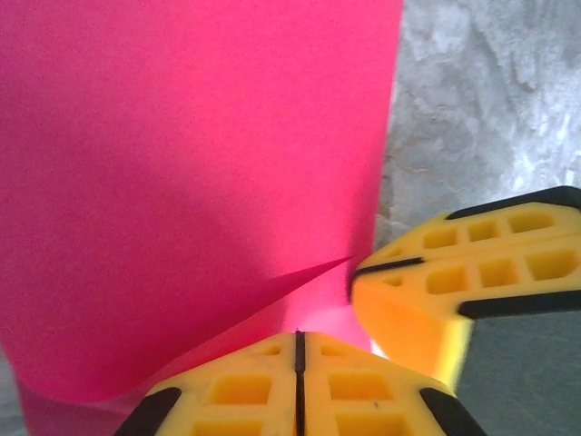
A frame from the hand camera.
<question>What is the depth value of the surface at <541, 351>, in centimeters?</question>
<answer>7.4 centimeters.</answer>
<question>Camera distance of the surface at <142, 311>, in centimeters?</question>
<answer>6.9 centimeters.</answer>
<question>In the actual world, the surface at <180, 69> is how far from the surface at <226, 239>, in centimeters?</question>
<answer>3.5 centimeters.</answer>
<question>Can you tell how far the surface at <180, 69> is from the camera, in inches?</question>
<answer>2.5 inches.</answer>
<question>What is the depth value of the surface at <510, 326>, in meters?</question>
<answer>0.074 meters.</answer>
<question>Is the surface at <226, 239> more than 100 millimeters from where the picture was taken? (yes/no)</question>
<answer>No.</answer>
